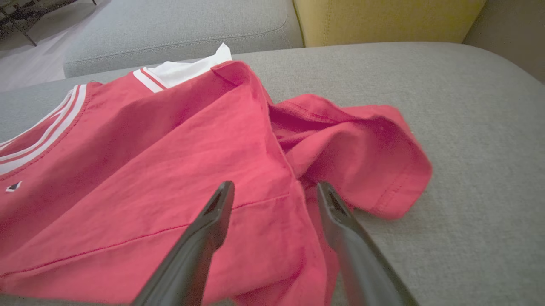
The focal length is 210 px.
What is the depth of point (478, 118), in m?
0.191
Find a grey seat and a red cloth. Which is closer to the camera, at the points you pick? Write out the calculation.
Grey seat: pixel (165, 30), depth ~ 42.8 cm
Red cloth: pixel (120, 184), depth ~ 13.3 cm
Depths: 13.3 < 42.8
Closer: red cloth
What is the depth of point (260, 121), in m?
0.150
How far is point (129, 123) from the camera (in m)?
0.163
